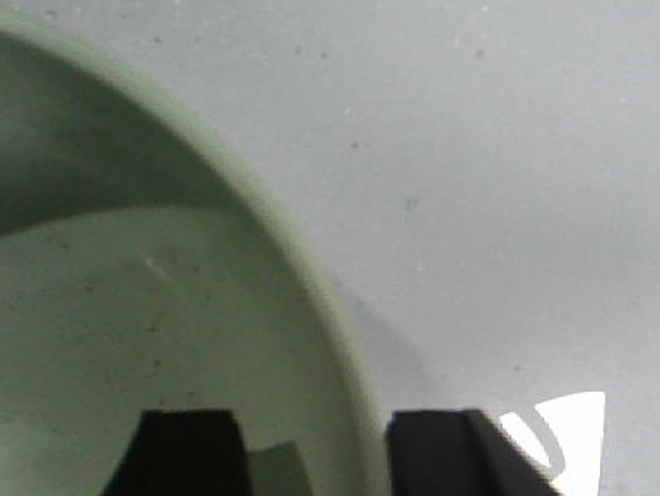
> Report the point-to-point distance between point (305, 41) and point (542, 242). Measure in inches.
2.3 in.
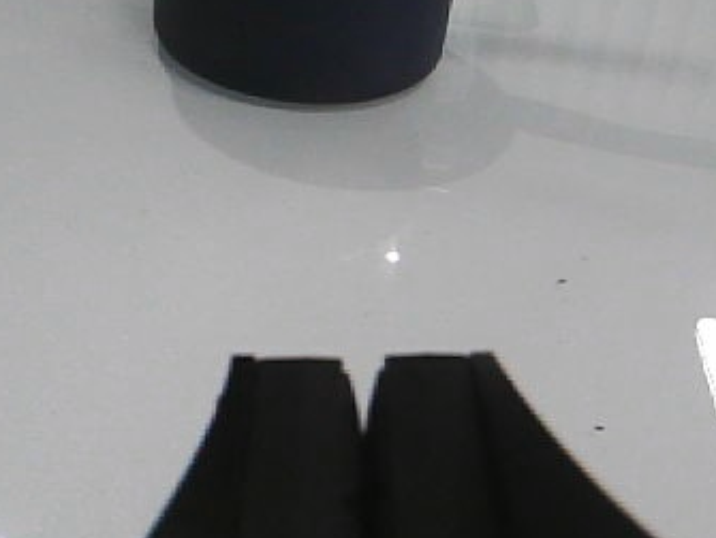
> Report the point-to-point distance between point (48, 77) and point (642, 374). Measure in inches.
12.4 in.
